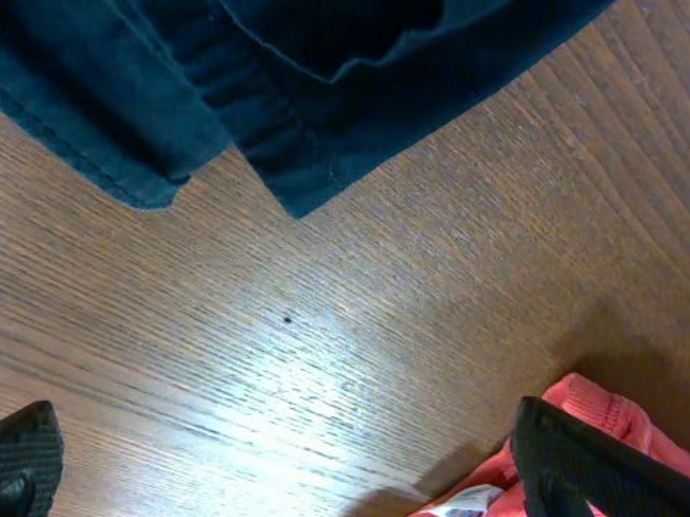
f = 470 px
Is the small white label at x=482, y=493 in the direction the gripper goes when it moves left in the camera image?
no
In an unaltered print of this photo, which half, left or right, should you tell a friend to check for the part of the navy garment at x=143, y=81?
left
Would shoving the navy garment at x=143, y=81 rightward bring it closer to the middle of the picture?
yes
